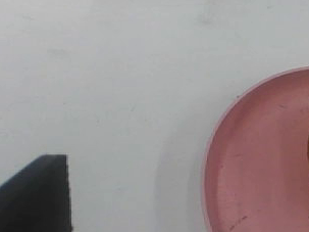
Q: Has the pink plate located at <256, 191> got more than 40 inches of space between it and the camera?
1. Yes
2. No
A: 2
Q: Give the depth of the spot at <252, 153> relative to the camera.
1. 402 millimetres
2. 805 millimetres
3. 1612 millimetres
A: 1
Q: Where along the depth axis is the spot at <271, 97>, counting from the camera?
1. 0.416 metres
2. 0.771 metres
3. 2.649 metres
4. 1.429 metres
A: 1
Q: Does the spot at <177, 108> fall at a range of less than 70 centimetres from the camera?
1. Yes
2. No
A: 1
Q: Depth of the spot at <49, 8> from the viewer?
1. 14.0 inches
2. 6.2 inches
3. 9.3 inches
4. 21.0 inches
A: 4
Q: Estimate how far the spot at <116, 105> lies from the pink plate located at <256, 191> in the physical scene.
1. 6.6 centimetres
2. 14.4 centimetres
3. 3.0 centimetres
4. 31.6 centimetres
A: 2
